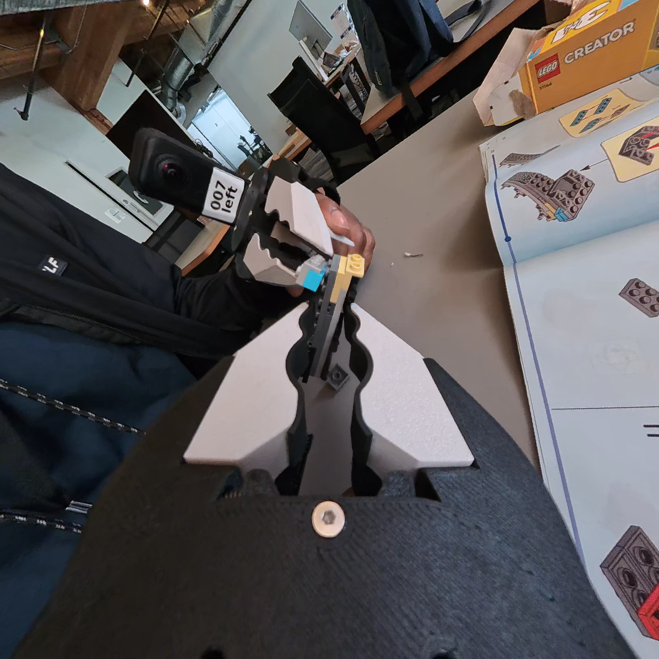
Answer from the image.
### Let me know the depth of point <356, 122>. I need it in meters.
About 1.132 m

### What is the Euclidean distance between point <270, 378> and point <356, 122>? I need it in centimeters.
About 136.3 cm

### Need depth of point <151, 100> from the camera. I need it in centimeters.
About 182.8 cm

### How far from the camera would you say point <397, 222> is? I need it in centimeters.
About 30.6 cm

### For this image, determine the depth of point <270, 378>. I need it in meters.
About 0.086 m

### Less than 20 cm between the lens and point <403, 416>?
Yes

